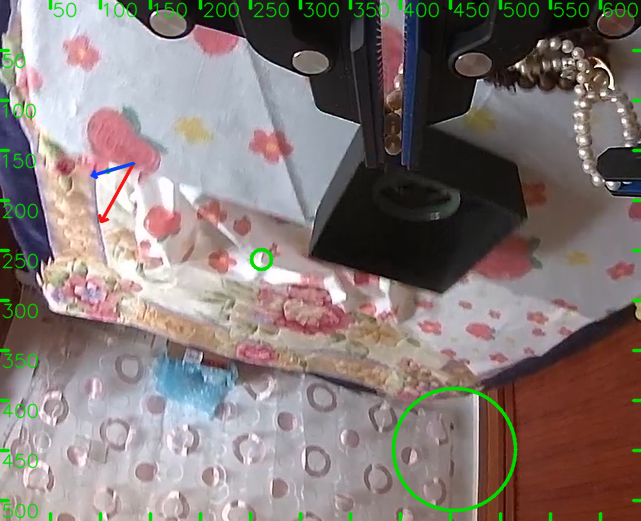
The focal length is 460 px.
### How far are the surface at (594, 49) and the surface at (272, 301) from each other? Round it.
101 centimetres

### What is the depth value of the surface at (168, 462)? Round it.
182 centimetres

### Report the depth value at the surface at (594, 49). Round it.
22 centimetres

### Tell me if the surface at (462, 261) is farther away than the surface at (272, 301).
No

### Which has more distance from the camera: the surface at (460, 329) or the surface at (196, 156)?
The surface at (460, 329)

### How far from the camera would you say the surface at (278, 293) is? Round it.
112 centimetres

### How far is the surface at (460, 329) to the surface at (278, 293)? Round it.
46 centimetres

